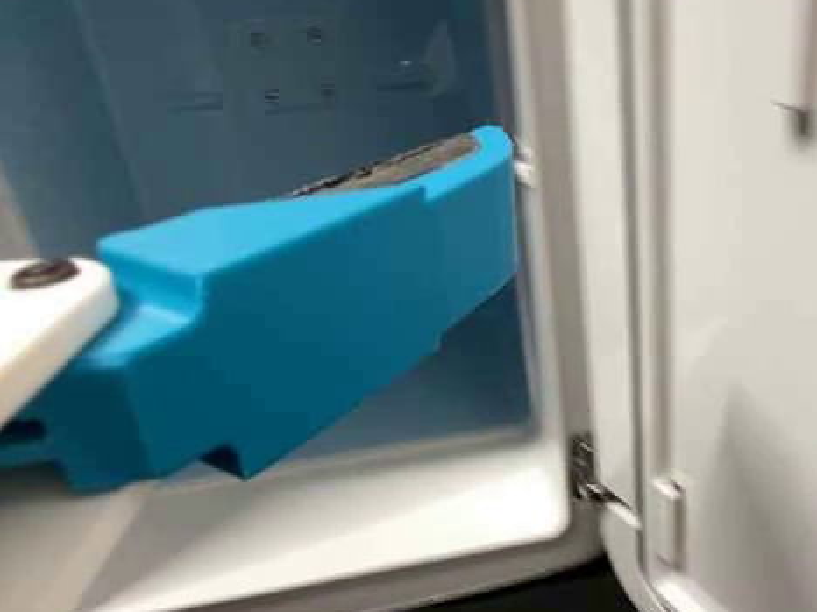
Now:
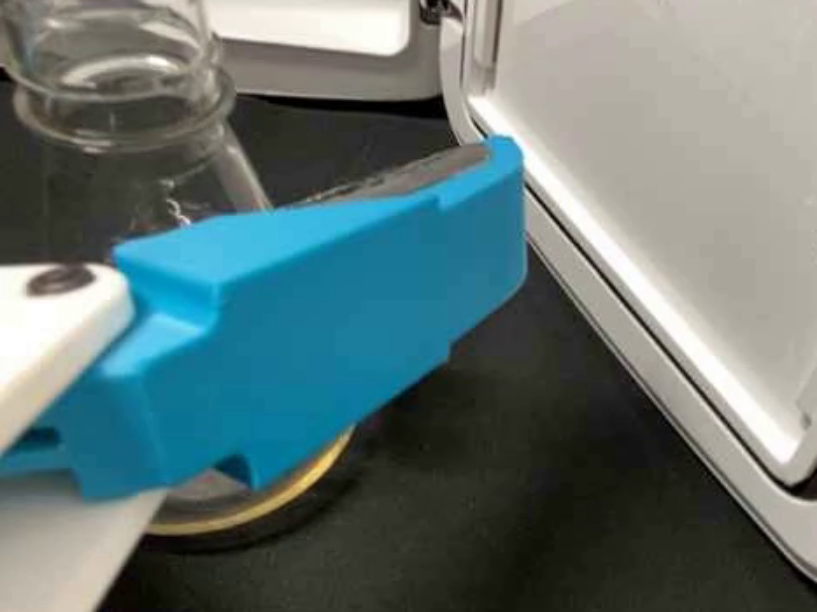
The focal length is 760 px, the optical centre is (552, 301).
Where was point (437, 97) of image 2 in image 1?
[600, 561]
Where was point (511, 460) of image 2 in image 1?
out of view
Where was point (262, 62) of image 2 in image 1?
[429, 573]
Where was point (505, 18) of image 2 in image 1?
[692, 522]
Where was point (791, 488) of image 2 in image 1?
out of view
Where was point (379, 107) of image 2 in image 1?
[543, 578]
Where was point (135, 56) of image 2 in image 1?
out of view
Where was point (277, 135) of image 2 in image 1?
out of view
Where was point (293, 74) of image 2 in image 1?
[460, 575]
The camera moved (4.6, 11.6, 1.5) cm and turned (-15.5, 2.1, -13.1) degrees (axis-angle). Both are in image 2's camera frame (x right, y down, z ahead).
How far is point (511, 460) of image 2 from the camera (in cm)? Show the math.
In image 1: out of view, so can't triangulate
Estimated depth ≈ 22.9 cm
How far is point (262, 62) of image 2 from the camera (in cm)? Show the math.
In image 1: (429, 573)
Lens distortion: small
Corrected for the turn = (429, 573) rotated by (15.5, -2.1, 13.1) degrees = (374, 324)
Shift in y = 324 - 62 = 262 px
Pixels from centre = 324 - 301 = 23 px
Depth = (focal length · move down - pixels from centre · move ahead) / shift = (760 · 11.6 - 23 · 1.5) / 262 = (8816 - 34.5) / 262 = 8781.5 / 262 = 33.5 cm
